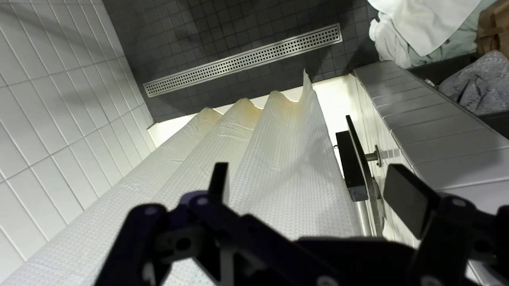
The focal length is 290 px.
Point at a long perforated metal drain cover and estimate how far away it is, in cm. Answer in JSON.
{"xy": [324, 37], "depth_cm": 115.7}
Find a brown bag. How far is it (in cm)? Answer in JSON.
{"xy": [494, 17], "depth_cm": 85.6}
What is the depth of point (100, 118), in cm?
123.8
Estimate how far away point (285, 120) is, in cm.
101.0
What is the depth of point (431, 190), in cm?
12.9
